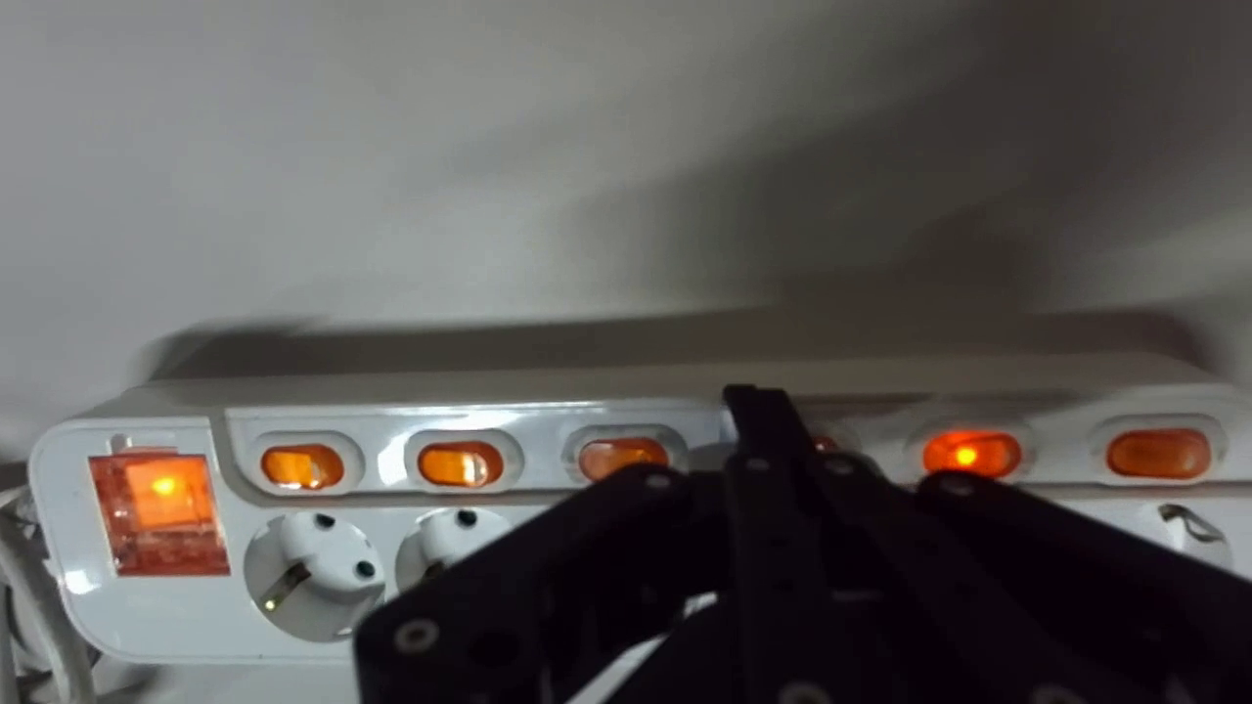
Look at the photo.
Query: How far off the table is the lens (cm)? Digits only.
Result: 20.1
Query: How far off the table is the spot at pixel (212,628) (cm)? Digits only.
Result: 3.9
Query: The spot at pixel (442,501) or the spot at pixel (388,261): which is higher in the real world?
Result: spot at pixel (442,501)
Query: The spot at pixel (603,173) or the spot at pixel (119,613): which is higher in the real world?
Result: spot at pixel (119,613)
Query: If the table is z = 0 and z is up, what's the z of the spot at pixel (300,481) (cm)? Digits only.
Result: 3.6
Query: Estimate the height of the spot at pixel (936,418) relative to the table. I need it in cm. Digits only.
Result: 3.5
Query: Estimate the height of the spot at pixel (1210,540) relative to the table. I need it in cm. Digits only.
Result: 3.6
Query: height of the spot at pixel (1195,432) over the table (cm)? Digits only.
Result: 3.6
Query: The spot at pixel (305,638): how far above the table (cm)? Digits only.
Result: 3.8
